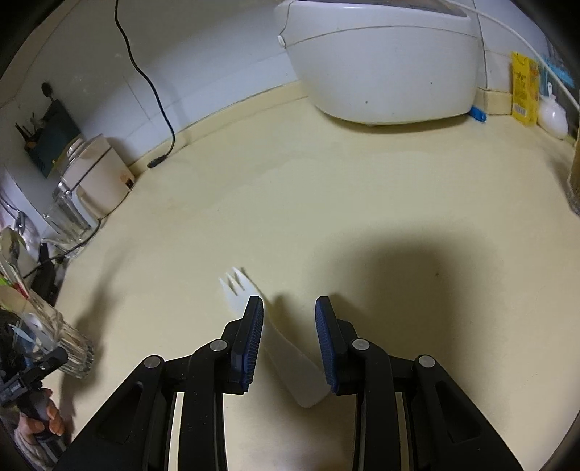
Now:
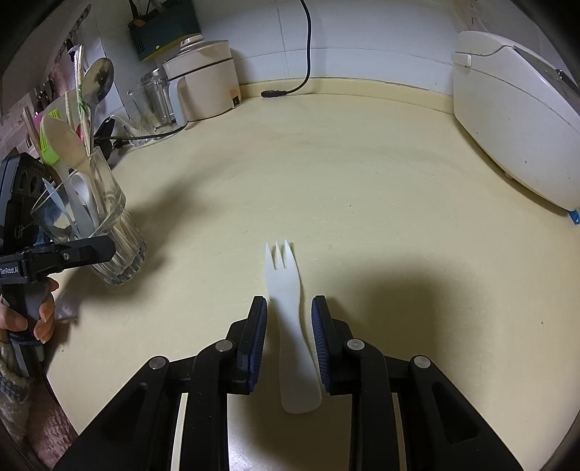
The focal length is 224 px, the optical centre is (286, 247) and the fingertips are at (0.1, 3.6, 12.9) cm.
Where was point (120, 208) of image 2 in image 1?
[61, 324]
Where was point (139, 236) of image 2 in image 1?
[83, 338]
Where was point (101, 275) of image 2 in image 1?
[74, 374]
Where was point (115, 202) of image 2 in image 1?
[57, 321]
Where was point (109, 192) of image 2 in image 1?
[52, 315]
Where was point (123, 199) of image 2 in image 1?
[61, 317]
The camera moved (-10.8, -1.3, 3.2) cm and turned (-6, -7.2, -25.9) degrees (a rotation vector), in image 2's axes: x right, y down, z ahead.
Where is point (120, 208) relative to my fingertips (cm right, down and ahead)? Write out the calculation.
Same point in image 1: (61, 324)
Lens distortion: too large to triangulate
Estimated depth ≈ 14.6 cm
Right of the camera ≈ -13.8 cm
Down from the camera ≈ -3.2 cm
Offset = (right, down, depth) - fingertips = (-13.8, -3.2, 14.6) - (0.1, 3.6, 12.9) = (-13.9, -6.8, 1.7) cm
Would closing now pinch that exact spot? no
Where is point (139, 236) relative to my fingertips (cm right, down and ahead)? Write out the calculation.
Same point in image 1: (83, 338)
Lens distortion: too large to triangulate
Estimated depth ≈ 17.4 cm
Right of the camera ≈ -13.7 cm
Down from the camera ≈ -1.0 cm
Offset = (right, down, depth) - fingertips = (-13.7, -1.0, 17.4) - (0.1, 3.6, 12.9) = (-13.8, -4.6, 4.5) cm
Would closing now pinch that exact spot? no
